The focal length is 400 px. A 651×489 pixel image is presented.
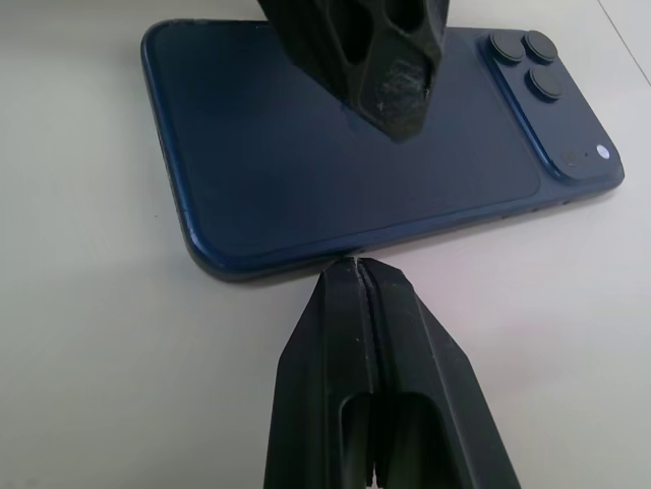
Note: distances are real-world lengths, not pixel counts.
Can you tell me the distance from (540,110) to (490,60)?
2.6 cm

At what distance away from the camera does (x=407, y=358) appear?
0.059 m

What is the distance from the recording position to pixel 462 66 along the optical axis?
0.472 ft

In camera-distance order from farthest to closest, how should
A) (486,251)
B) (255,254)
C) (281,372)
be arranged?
1. (486,251)
2. (255,254)
3. (281,372)

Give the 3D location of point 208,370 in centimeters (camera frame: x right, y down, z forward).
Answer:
(-2.4, 2.7, 8.6)

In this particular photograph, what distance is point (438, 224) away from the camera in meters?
0.107

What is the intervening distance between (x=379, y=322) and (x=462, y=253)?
0.202ft

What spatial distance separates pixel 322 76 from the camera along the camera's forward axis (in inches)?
2.73

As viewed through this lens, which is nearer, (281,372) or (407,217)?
(281,372)

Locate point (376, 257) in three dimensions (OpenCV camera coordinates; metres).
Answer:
(0.015, 0.003, 0.105)

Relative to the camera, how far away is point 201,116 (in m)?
0.099

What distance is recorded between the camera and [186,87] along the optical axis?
10.2 cm

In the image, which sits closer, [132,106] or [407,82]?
[407,82]

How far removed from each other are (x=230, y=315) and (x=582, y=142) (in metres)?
0.137

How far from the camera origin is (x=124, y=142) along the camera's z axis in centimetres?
10.1

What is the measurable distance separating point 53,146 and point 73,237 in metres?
0.025

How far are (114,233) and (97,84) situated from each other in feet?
0.141

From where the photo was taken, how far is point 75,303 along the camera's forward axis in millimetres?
85

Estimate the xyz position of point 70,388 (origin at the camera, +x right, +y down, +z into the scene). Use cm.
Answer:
(-5.0, 2.9, 7.9)

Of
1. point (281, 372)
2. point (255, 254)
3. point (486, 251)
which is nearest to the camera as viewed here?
point (281, 372)

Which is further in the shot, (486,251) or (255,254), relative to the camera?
(486,251)

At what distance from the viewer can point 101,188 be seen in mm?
95

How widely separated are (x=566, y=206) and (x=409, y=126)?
0.329 feet
